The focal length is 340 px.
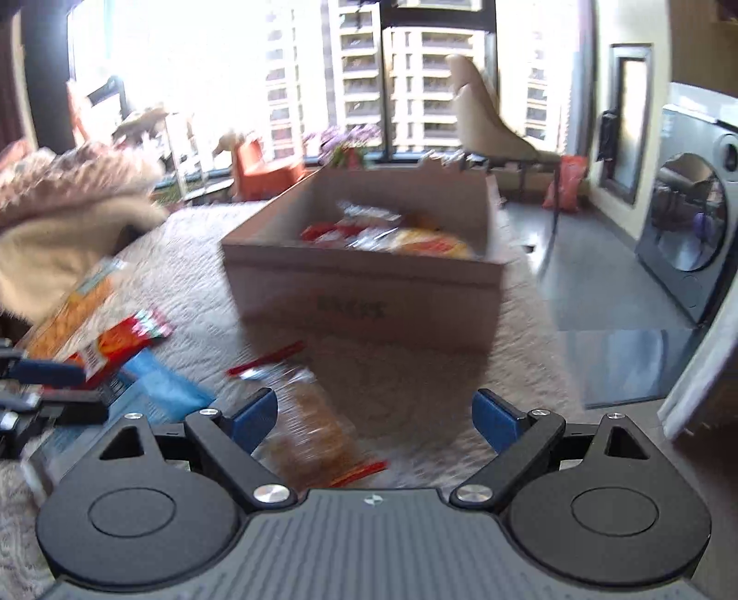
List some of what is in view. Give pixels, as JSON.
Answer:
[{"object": "washing machine", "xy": [692, 240]}]

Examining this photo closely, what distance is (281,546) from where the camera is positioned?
1.60 inches

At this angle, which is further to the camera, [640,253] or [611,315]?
[640,253]

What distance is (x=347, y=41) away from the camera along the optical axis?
1.791 metres

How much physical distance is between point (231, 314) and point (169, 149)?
210.5 cm

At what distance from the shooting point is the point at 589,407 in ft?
2.492

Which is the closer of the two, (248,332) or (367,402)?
(367,402)

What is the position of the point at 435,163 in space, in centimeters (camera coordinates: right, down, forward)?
(37.2, -88.6, 190.4)

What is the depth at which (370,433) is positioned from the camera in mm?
180

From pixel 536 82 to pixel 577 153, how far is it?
566 mm

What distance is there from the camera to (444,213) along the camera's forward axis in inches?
14.31

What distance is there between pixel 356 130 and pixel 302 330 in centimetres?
178.1

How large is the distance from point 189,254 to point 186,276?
5.7cm

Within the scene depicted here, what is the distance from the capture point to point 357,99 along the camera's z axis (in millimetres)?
2034

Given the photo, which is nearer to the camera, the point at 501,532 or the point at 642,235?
the point at 501,532

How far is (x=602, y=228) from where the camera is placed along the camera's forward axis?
1.671 metres

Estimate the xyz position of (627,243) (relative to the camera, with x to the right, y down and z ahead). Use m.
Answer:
(1.400, -0.370, 1.486)

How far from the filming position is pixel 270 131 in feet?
7.127
